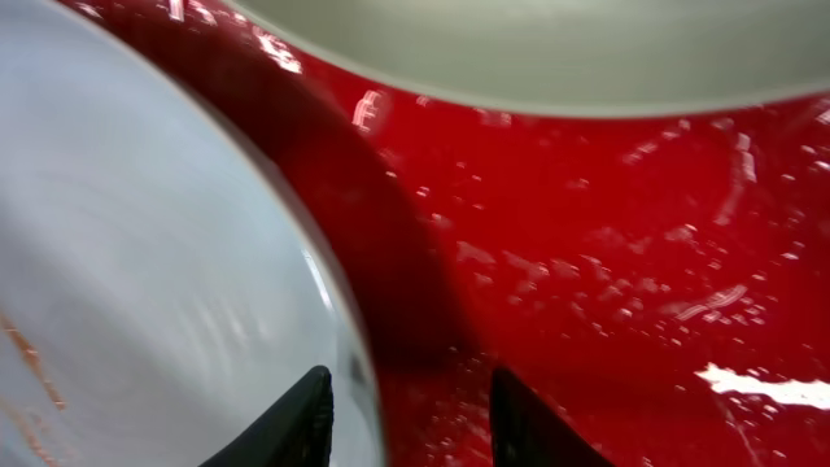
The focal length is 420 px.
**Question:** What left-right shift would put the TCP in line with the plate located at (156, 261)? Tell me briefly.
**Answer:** About 6.5 cm left, I think.

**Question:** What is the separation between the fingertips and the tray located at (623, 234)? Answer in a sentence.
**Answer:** That's about 5.5 cm.

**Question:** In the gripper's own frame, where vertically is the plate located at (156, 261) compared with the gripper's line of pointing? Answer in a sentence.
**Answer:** Nudge it 2.0 cm up.

